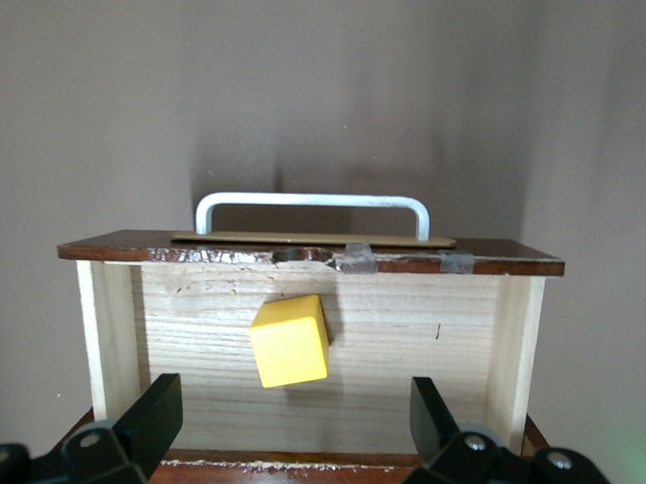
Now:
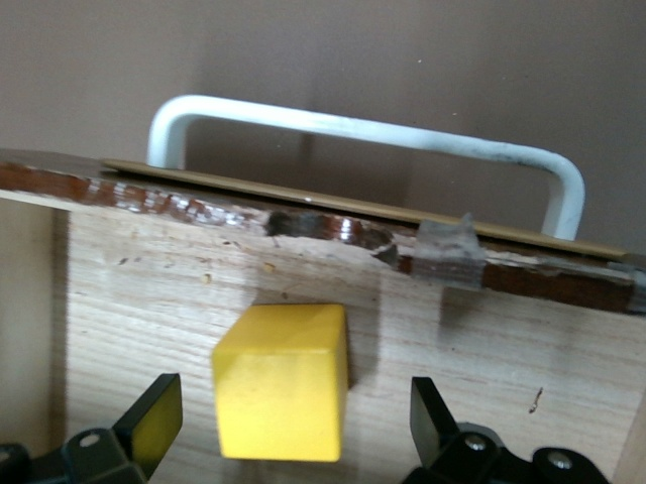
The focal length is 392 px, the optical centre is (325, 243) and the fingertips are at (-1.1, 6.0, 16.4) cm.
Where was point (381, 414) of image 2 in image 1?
[351, 357]
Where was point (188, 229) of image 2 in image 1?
[218, 265]
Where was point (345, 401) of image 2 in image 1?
[328, 351]
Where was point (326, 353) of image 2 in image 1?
[310, 319]
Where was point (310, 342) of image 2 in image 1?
[301, 316]
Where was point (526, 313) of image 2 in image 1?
[422, 281]
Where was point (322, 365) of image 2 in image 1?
[309, 326]
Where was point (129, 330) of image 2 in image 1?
[188, 332]
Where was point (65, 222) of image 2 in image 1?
[138, 272]
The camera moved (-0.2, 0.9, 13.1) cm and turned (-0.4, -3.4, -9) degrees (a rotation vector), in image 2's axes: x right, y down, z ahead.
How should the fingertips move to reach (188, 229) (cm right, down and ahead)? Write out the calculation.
In image 1: (218, 265)
Lens distortion: small
Without the rotation = (218, 265) rotated by (0.4, 3.4, 9) degrees = (241, 247)
Disparity in x = 241 − 188 = 53 px
Pixels from centre = 241 − 325 = -84 px
Depth = (focal length × move right − pixels from centre × move ahead) / disparity = (392 × (-0.2) − (-84) × 13.1) / 53 = (-78.4 − (-1100.4)) / 53 = 1022 / 53 = 19.3 cm
Right of the camera = (x − centre x) × depth / focal length = (188 − 325) × 19.3 / 392 = -6.7 cm
Down from the camera = (y − centre y) × depth / focal length = (229 − 243) × 19.3 / 392 = -0.7 cm
From the fingertips = (right, down, depth) − fingertips = (-6.7, -0.7, 19.3) − (-1.1, 6.0, 16.4) = (-5.6, -6.7, 2.9) cm
Is that point where the fingertips would close? no
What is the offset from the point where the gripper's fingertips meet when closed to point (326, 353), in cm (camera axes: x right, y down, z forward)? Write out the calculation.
In image 1: (310, 319)
Lens distortion: small
Without the rotation = (310, 319) rotated by (0.4, 3.4, 9) degrees = (322, 315)
Disparity in y = 315 − 353 = -38 px
Pixels from centre = 315 − 243 = 72 px
Depth = (focal length × move down − pixels from centre × move ahead) / disparity = (392 × 0.9 − 72 × 13.1) / (-38) = (352.8 − 943.2) / (-38) = -590.4 / (-38) = 15.5 cm
Right of the camera = (x − centre x) × depth / focal length = (326 − 325) × 15.5 / 392 = 0.0 cm
Down from the camera = (y − centre y) × depth / focal length = (353 − 243) × 15.5 / 392 = 4.3 cm
From the fingertips = (right, down, depth) − fingertips = (0.0, 4.3, 15.5) − (-1.1, 6.0, 16.4) = (1.1, -1.7, -0.9) cm
Is that point where the fingertips would close? maybe
